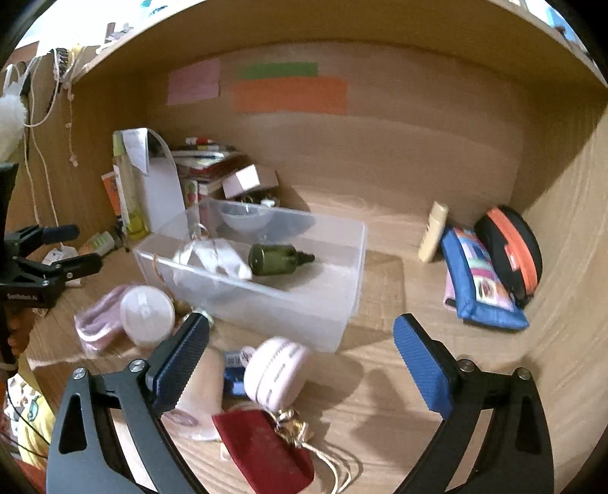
Compute the depth of the tall yellow-green bottle near (127, 190) in camera coordinates. Tell me briefly.
Answer: Somewhere near 343 millimetres.
Let me know the depth of the white folder near (163, 194). Tell me briefly.
Answer: 355 millimetres, roughly.
How much distance separates the camera from the pink round fan near (276, 374)? Answer in a sentence.
Answer: The camera is 147 millimetres from the pink round fan near (276, 374).
